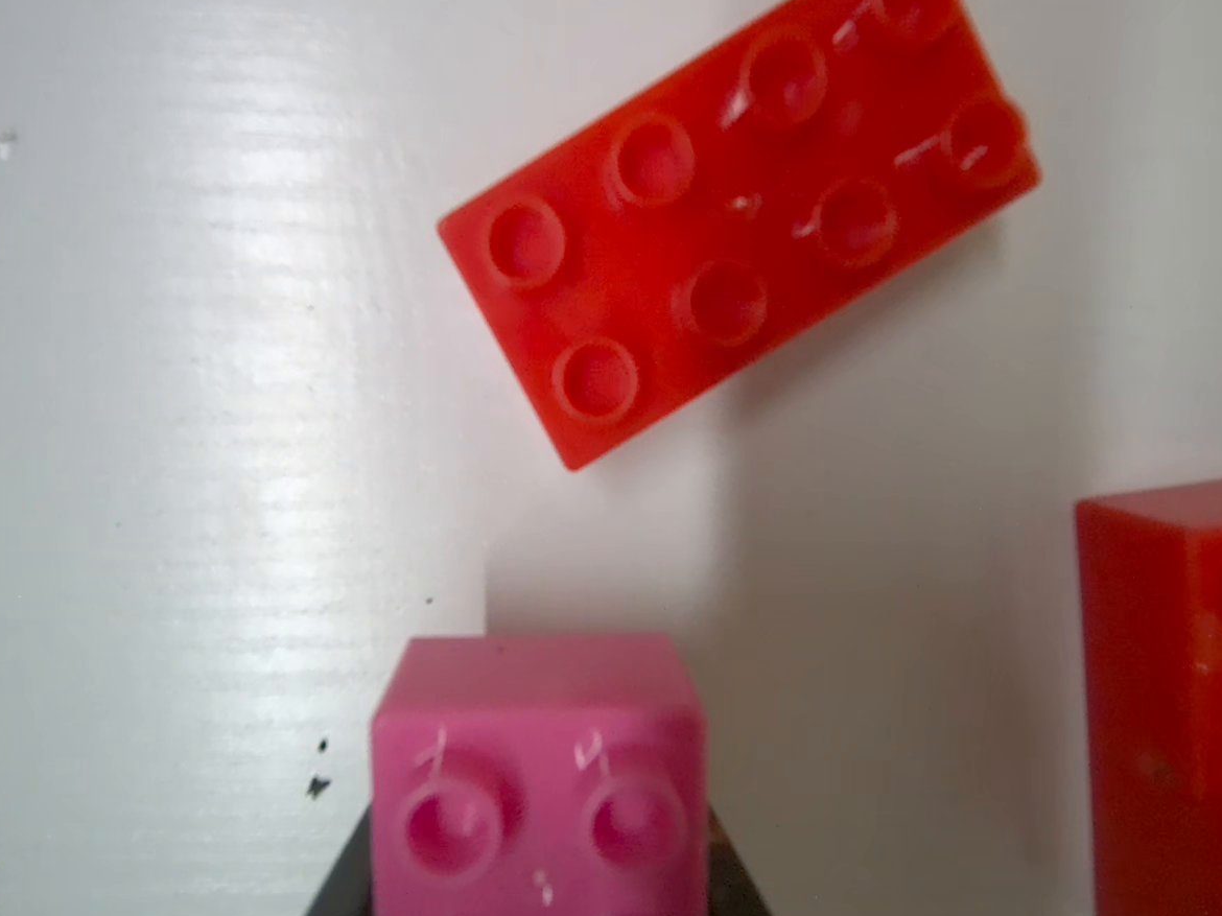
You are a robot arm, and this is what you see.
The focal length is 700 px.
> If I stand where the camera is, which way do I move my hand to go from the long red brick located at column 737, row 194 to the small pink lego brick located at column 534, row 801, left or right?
left
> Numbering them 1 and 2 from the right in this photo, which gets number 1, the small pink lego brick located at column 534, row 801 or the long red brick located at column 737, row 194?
the long red brick
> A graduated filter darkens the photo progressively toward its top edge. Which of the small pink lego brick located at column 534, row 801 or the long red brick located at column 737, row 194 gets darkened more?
the long red brick
